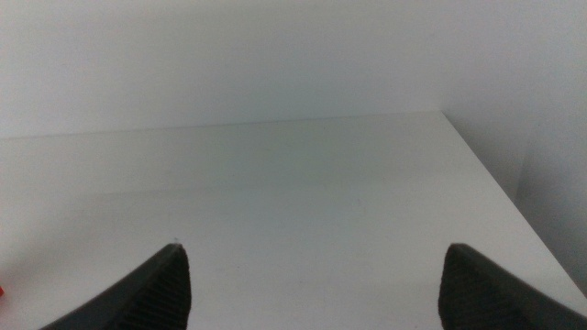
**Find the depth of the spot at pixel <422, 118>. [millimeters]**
It's 612 mm away.

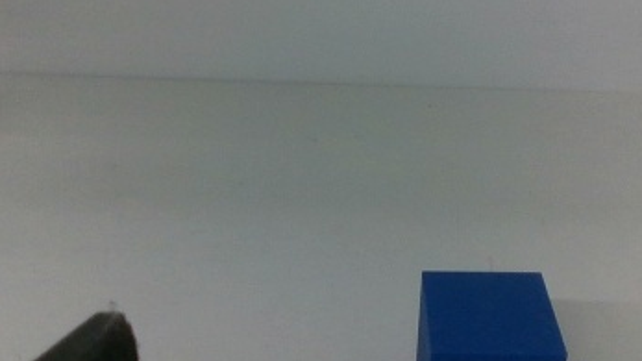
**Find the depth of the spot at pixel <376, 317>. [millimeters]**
It's 400 mm away.

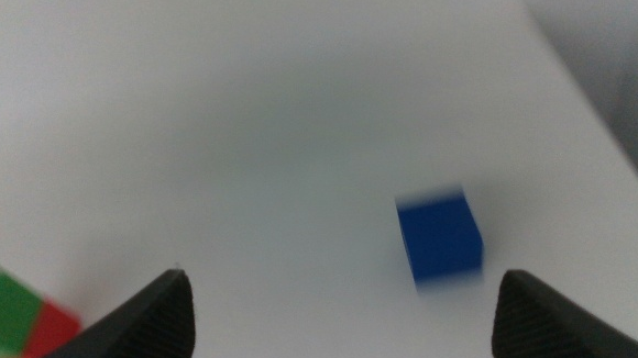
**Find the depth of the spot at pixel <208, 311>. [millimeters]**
It's 397 mm away.

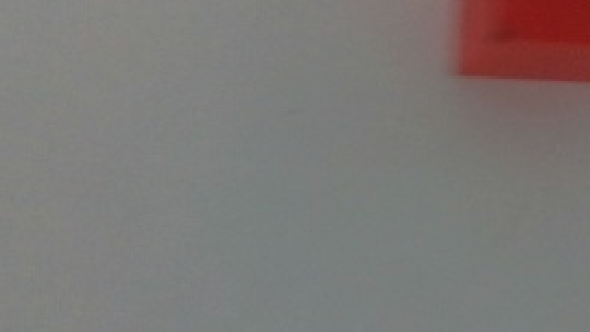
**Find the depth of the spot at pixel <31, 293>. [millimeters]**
It's 283 mm away.

